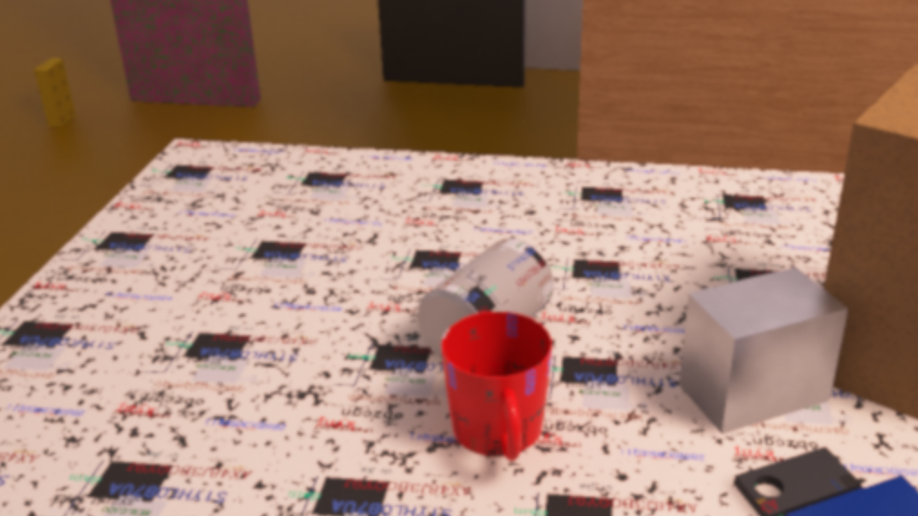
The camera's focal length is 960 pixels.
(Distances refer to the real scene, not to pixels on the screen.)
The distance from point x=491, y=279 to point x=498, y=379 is 14.1cm.
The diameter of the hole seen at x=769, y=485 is 2.1cm.
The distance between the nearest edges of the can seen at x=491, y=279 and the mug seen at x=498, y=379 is 1.8cm.
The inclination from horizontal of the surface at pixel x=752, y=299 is 0°.
